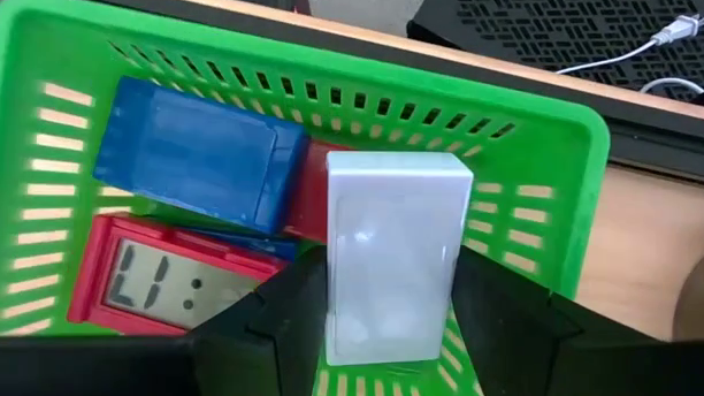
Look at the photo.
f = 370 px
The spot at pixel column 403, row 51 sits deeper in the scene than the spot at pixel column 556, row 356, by 6.9 centimeters.
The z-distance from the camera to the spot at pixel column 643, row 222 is 14.8 centimeters.
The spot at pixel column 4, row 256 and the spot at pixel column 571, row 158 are 15.3 centimeters apart.
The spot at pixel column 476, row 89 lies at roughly 9.0 centimeters from the camera.
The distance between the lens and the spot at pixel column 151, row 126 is 11.4 centimeters.
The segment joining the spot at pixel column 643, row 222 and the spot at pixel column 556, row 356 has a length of 12.5 centimeters.
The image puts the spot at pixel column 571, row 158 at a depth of 9.4 centimeters.
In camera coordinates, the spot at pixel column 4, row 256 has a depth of 10.1 centimeters.
